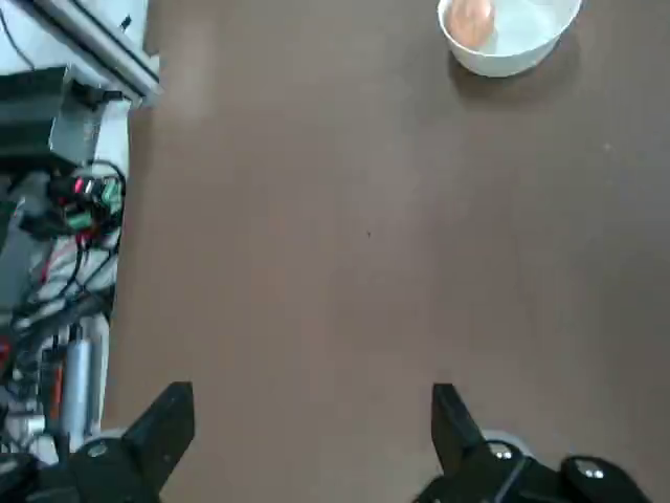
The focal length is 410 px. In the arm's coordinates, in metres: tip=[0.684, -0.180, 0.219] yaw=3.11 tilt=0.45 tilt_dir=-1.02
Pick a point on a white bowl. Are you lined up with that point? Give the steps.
White bowl: at (529, 25)
Going straight down, the gripper lands at: (395, 372)
Offset right in the image ≈ 0.144 m
Offset up in the image ≈ 0.329 m
Image right, in the arm's axes = (cos(yaw), sin(yaw)) = (cos(3.11), sin(3.11)) = (-1.000, 0.032)
Image up, in the arm's axes = (-sin(yaw), cos(yaw)) = (-0.032, -1.000)
Move = offset right * image right + offset up * image up = 0.144 * (-1.000, 0.032) + 0.329 * (-0.032, -1.000) = (-0.155, -0.324) m
Goal = tip + move = (0.684, -0.180) + (-0.155, -0.324) = (0.529, -0.504) m
Distance to move = sqrt((-0.155)^2 + (-0.324)^2) = 0.359 m
Lined up (within 0.02 m)? 0.359 >= 0.02, so no
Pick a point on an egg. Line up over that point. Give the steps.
Egg: at (471, 18)
Going straight down, the gripper lands at: (395, 372)
Offset right in the image ≈ 0.090 m
Offset up in the image ≈ 0.333 m
Image right, in the arm's axes = (cos(yaw), sin(yaw)) = (cos(3.11), sin(3.11)) = (-1.000, 0.032)
Image up, in the arm's axes = (-sin(yaw), cos(yaw)) = (-0.032, -1.000)
Move = offset right * image right + offset up * image up = 0.090 * (-1.000, 0.032) + 0.333 * (-0.032, -1.000) = (-0.101, -0.330) m
Goal = tip + move = (0.684, -0.180) + (-0.101, -0.330) = (0.583, -0.510) m
Distance to move = sqrt((-0.101)^2 + (-0.330)^2) = 0.345 m
Lined up before the move (within 0.02 m)? 0.345 >= 0.02, so no
